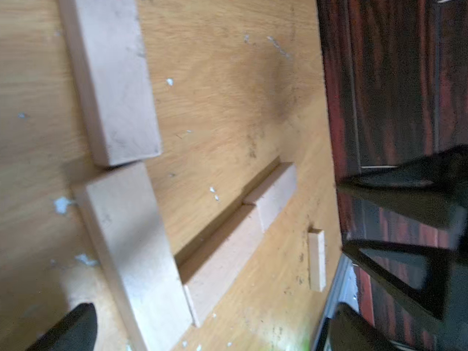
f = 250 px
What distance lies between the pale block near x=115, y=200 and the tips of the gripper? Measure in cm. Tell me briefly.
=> Roughly 5.7 cm.
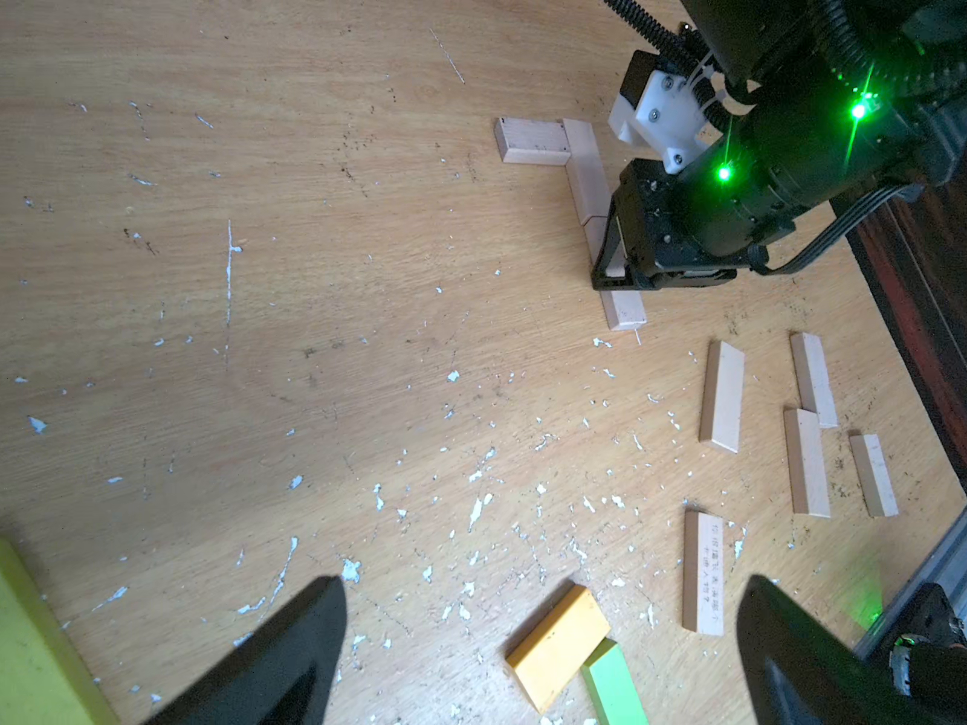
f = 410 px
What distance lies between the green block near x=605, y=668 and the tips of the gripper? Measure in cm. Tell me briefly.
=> Roughly 19.9 cm.
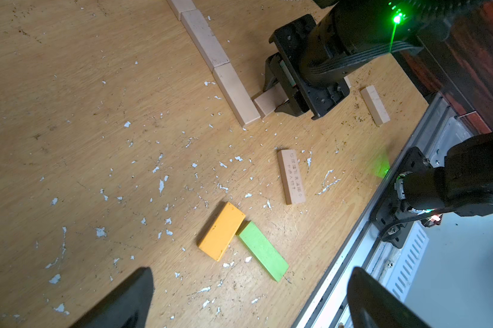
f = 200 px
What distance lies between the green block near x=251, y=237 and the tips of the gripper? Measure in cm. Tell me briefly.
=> Roughly 16.2 cm.
